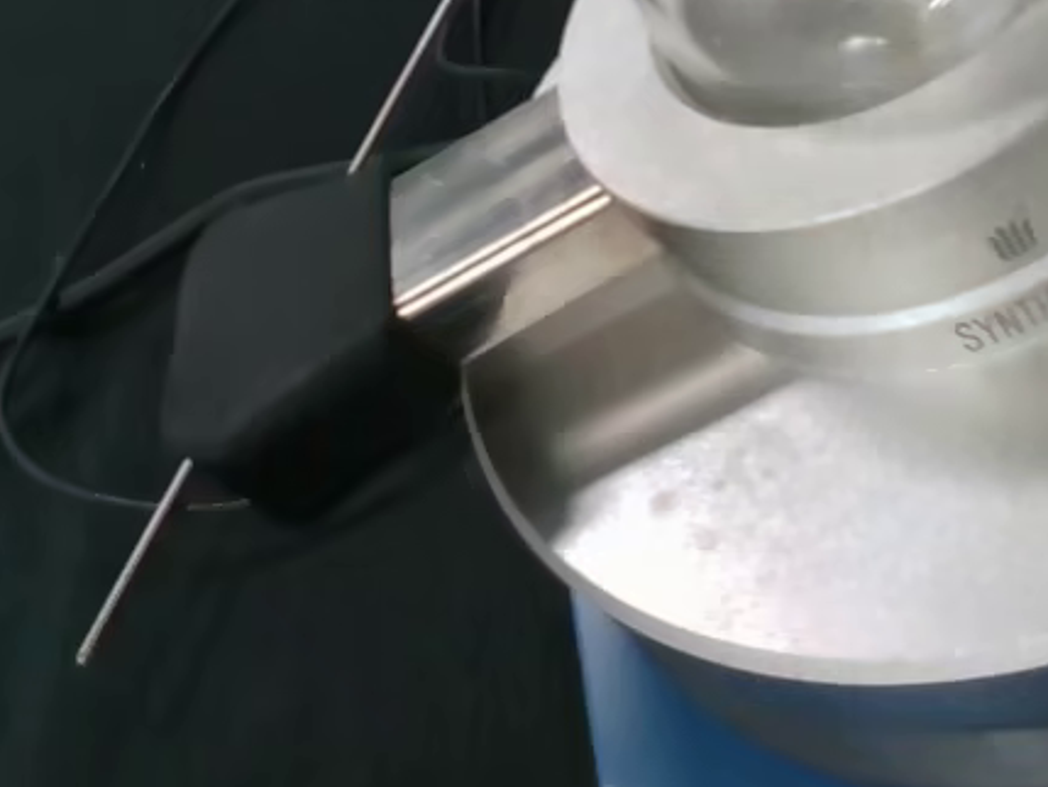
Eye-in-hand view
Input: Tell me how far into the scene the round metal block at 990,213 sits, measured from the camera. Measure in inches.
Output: From the lens, the round metal block at 990,213 is about 5.7 in away.
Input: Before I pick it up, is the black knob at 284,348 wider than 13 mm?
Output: yes
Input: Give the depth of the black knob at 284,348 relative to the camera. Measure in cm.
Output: The distance between the lens and the black knob at 284,348 is 17.5 cm.
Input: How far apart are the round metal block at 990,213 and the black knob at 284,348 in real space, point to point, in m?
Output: The distance separating the round metal block at 990,213 and the black knob at 284,348 is roughly 0.084 m.
